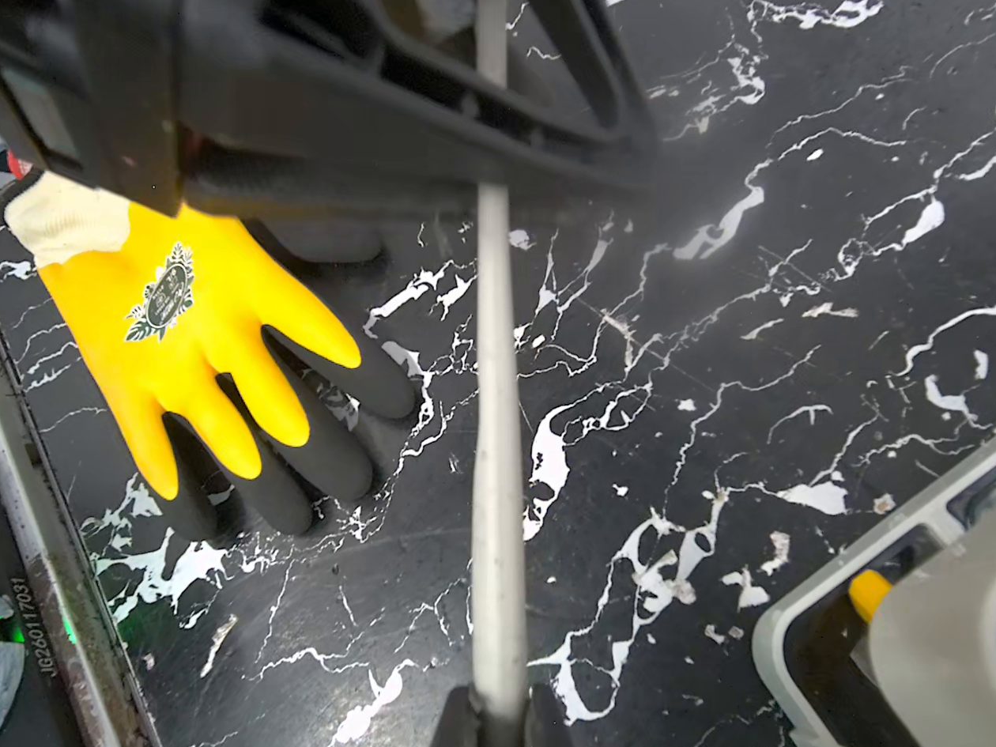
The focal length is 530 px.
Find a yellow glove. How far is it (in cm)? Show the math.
Pixel: (179, 303)
Edge pixels: (101, 391), (294, 278)
Apparent size = √((294 - 101)² + (391 - 278)²) = 224 px
True size ≈ 9.2 cm
Depth = focal length × true size / apparent size = 530 × 9.2 / 224 = 21.8 cm
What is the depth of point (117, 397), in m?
0.218
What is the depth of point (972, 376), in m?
0.203
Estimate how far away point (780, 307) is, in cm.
22.2
